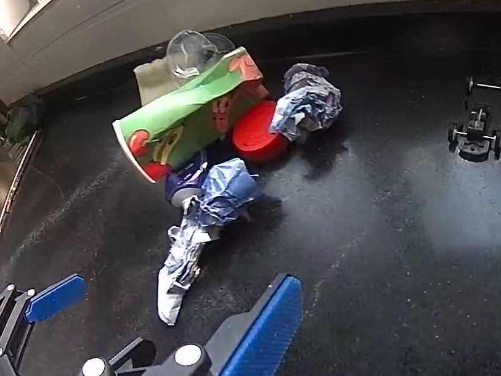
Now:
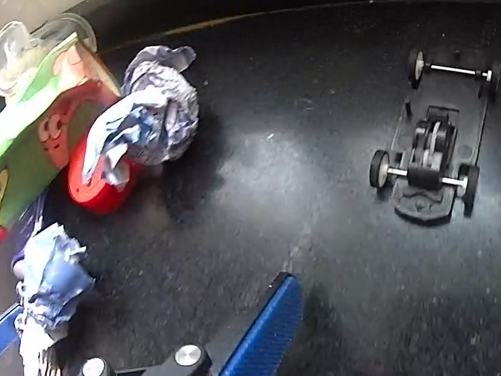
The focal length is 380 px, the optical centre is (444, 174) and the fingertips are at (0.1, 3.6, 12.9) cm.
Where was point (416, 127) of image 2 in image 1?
[470, 111]
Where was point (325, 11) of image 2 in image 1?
[409, 52]
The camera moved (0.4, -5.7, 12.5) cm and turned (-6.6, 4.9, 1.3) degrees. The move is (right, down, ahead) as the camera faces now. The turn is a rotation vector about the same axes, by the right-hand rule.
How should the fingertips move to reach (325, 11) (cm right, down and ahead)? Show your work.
Match in image 1: (409, 52)
Lens distortion: too large to triangulate
Depth by eye ~ 17.4 cm
Right of the camera ~ -6.0 cm
Down from the camera ~ -8.3 cm
From the fingertips = (right, down, depth) - fingertips = (-6.0, -8.3, 17.4) - (0.1, 3.6, 12.9) = (-6.1, -11.9, 4.5) cm
Between the fingers? no
